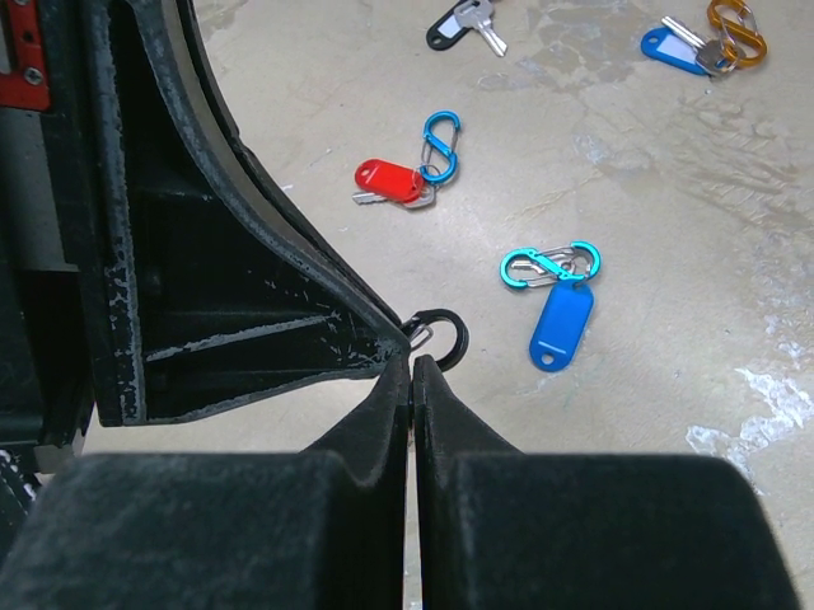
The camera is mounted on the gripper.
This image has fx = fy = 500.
Question: If the blue-tagged key near (566, 311) is to end up where the red-tagged key near (391, 181) is now, must it go left or right in the camera view?
Answer: left

Question: If a crop box centered on the red-tagged key near (391, 181) were slid until it was centered on the orange clip near (739, 31), would it slide left or right?
Answer: right

Question: Which half of the picture (left or right) would you mask so that the orange clip near (739, 31) stays visible?
Answer: left

Question: Treating the image as a 2D array with row 0 at the bottom, is the blue-tagged key near (566, 311) in a higher-numbered row than the orange clip near (739, 31)?
Answer: no

Question: Which half of the picture (right or left) would you mask so that the blue-tagged key near (566, 311) disappears?
Answer: right

